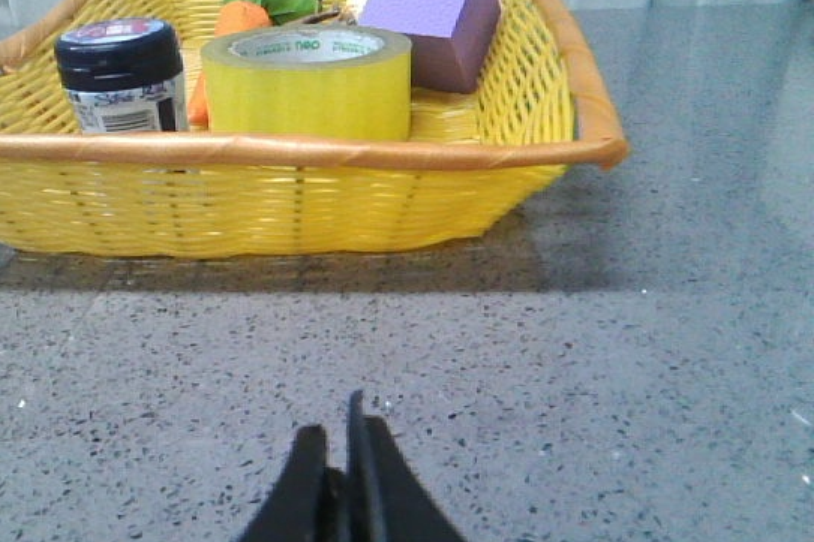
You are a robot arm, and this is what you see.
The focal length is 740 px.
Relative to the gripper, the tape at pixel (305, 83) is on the left.
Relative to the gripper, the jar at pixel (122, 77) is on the left.
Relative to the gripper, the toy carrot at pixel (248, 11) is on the left.
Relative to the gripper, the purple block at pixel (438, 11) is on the right.
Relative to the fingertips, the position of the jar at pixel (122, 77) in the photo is higher.
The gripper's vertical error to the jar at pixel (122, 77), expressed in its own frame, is 1.7 in up.
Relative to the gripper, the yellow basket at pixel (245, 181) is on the left.
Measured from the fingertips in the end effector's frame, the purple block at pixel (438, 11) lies 2.2 in right, 2.6 in up and 13.4 in forward.
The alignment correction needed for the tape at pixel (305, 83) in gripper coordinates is 0.6 in left and 1.4 in up.
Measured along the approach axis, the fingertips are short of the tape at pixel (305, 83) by 9.8 in.
